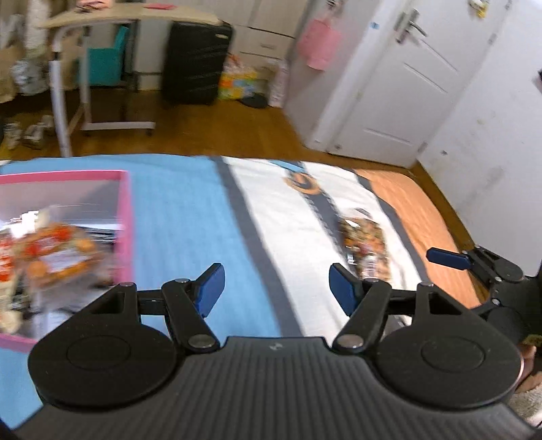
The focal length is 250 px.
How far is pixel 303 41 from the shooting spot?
4.170ft

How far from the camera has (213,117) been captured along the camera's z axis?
1.359 meters

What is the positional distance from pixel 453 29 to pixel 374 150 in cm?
99.2

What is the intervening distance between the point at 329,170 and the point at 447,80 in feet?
4.430

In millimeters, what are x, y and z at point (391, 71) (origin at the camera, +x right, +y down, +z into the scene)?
(629, -739, 1101)

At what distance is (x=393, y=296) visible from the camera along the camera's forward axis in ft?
0.289

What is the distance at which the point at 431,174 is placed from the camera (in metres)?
1.632

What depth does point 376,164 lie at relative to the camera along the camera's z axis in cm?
165.9

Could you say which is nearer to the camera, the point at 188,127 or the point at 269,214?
the point at 269,214

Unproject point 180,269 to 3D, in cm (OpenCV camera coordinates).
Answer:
(-12.5, 8.0, 31.7)

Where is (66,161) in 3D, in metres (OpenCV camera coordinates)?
(-0.385, -0.091, 0.346)

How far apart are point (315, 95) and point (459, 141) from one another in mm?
1085

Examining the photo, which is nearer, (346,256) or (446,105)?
(346,256)

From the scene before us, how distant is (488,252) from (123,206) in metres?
0.406

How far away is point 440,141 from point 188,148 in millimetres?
1695

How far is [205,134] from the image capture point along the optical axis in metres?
1.242

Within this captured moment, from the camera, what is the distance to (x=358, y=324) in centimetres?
6.7

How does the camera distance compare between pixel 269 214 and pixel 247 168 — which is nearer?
pixel 269 214

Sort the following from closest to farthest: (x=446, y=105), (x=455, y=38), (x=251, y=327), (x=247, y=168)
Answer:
(x=251, y=327) < (x=247, y=168) < (x=455, y=38) < (x=446, y=105)

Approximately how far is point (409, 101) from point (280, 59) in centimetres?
90.3

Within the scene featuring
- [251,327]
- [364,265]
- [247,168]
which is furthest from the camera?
[247,168]

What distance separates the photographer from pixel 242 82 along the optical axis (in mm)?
1503

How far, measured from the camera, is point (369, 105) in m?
1.264
